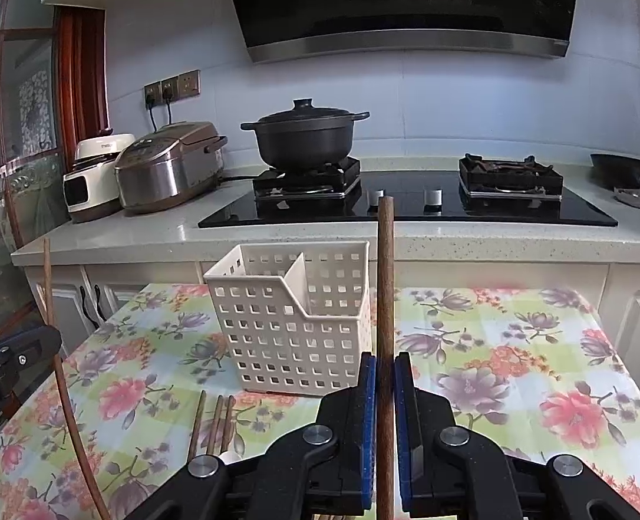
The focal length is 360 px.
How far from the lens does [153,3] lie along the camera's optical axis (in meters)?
1.014

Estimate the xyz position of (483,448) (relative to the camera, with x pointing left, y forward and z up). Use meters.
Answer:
(-0.032, 0.062, -0.039)

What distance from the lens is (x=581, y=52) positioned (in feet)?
2.466

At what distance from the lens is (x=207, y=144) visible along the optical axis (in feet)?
3.177

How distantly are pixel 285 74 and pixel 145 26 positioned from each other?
651 millimetres

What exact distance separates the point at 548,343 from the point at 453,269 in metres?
0.193

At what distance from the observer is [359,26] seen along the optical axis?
817 mm

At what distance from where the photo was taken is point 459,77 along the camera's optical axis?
35.60 inches

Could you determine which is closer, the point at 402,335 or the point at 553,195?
the point at 402,335

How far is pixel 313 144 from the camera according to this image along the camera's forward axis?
74.0 centimetres

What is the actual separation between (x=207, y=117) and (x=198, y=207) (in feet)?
1.498

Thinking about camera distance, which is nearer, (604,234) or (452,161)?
(604,234)

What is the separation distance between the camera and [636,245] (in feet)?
1.371

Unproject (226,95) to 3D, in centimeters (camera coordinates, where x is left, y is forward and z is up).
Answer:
(32.8, 110.1, 54.1)

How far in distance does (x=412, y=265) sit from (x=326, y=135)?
0.355 meters

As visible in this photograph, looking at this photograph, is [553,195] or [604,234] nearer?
[604,234]

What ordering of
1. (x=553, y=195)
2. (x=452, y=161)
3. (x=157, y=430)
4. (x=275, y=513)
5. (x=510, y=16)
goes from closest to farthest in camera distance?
1. (x=275, y=513)
2. (x=157, y=430)
3. (x=553, y=195)
4. (x=510, y=16)
5. (x=452, y=161)

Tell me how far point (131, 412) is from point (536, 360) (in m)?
0.490

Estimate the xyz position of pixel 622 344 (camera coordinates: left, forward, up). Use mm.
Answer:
(-582, 514, -162)

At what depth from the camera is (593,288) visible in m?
0.490

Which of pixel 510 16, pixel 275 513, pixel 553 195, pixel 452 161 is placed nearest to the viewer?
pixel 275 513

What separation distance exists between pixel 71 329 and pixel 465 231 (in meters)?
1.075

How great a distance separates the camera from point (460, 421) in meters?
0.307
